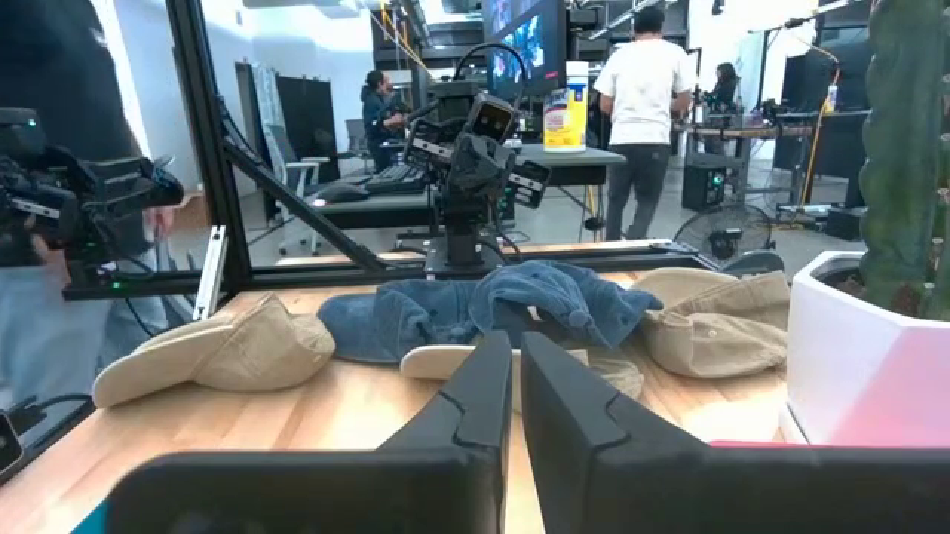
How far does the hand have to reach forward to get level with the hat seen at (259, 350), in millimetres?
300 mm

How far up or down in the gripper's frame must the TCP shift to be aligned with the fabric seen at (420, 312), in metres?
0.158 m down

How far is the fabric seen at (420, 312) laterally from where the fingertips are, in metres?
0.062 m to the left

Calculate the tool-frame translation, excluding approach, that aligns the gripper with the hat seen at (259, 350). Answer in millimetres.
210 mm to the left / 173 mm down

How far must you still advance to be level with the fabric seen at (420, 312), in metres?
0.353 m

